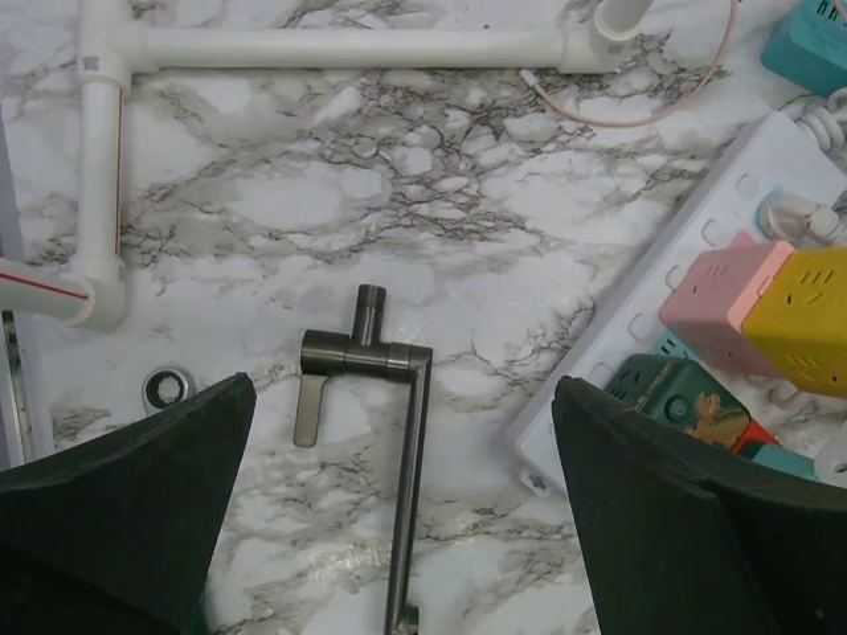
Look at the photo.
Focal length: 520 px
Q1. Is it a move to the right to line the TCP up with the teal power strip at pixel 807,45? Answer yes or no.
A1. yes

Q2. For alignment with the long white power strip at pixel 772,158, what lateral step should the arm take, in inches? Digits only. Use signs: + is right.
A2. 10

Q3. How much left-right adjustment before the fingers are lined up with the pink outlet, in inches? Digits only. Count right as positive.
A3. 7

